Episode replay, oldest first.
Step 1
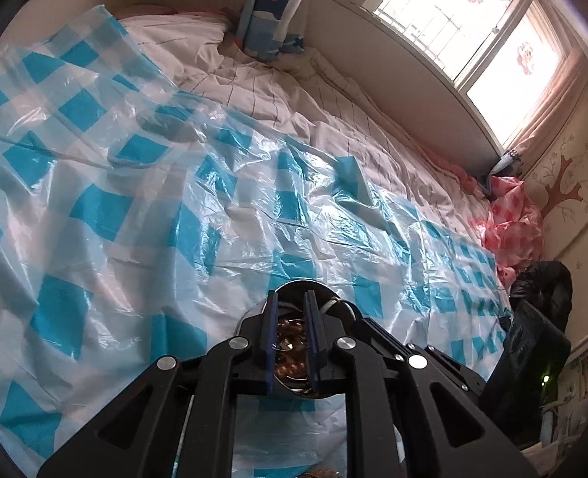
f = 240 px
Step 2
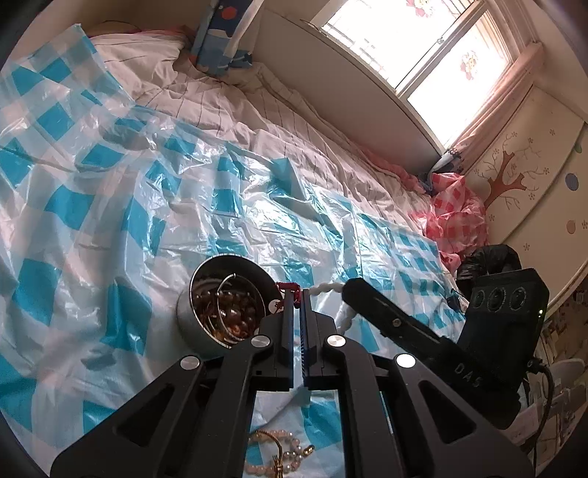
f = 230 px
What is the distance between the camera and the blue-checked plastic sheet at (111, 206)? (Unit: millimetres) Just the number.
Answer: 190
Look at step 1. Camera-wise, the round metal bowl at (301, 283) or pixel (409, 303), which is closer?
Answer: round metal bowl at (301, 283)
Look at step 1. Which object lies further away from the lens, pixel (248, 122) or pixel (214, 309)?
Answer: pixel (248, 122)
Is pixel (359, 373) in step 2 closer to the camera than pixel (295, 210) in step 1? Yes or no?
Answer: Yes.
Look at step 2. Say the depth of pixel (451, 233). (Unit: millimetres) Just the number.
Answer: 994
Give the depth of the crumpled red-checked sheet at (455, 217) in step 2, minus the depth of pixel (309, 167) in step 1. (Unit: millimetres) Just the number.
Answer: 586
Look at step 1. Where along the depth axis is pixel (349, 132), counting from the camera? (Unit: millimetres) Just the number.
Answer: 610
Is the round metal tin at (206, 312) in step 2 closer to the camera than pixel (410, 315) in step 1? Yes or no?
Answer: Yes.
